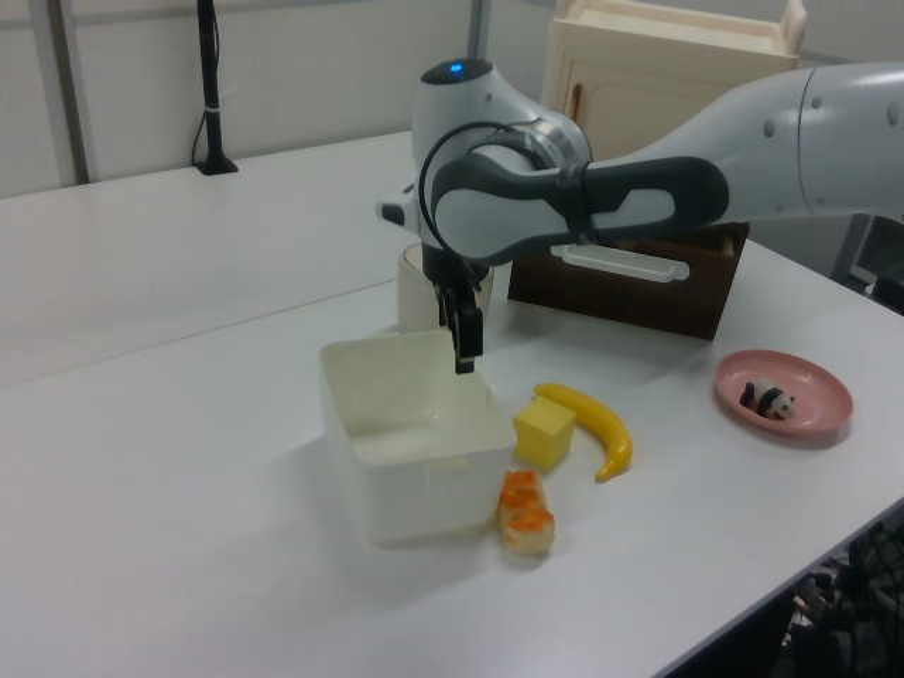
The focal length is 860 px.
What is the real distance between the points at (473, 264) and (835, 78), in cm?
40.5
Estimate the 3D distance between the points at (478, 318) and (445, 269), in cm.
6.3
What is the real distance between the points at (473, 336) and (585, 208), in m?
0.28
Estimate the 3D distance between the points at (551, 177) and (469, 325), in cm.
26.5
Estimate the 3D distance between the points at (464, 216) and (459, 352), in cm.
24.3
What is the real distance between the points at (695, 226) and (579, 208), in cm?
9.0
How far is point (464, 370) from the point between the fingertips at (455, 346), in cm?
5.8
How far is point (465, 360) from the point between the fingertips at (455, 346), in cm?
6.2
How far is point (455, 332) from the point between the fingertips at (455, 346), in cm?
7.5
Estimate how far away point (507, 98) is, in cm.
78.6
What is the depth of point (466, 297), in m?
0.94
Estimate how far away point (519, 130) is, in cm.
76.9
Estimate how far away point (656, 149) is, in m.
0.66
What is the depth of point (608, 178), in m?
0.66
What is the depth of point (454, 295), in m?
0.93
